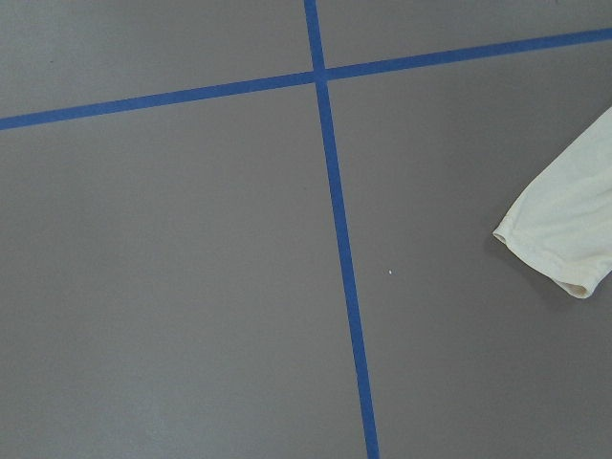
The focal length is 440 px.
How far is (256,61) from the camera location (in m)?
0.378

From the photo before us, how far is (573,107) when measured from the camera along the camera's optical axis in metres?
0.370

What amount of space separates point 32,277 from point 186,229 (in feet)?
0.465

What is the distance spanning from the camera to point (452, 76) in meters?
0.373

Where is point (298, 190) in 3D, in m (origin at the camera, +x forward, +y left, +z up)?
(0.377, 0.006, 0.035)

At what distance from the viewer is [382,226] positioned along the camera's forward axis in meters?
0.374

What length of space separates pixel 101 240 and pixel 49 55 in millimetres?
167

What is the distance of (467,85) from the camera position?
0.373 m

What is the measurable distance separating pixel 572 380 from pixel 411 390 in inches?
5.26

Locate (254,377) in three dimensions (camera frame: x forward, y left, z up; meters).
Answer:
(0.378, 0.044, -0.123)

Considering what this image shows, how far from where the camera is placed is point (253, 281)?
1.240ft

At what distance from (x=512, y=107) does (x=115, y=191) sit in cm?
34.3

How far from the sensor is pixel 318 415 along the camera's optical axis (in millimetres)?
377

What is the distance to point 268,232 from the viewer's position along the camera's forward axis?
0.378m

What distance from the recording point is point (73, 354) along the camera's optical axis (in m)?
0.383

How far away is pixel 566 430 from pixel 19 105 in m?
0.542

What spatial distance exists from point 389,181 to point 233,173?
0.433 feet

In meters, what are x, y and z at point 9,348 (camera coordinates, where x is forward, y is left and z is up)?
(0.384, 0.258, -0.101)
